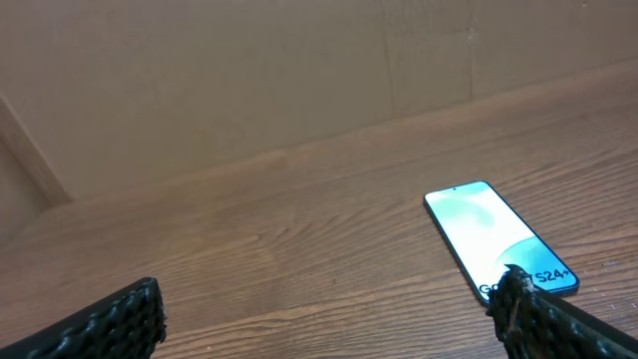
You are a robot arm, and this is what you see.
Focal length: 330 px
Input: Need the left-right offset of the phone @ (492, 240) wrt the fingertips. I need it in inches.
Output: right 6
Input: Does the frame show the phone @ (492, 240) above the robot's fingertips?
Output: yes
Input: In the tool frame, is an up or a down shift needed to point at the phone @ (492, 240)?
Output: down
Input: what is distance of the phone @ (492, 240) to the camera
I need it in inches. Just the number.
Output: 12
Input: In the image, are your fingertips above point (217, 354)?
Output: yes
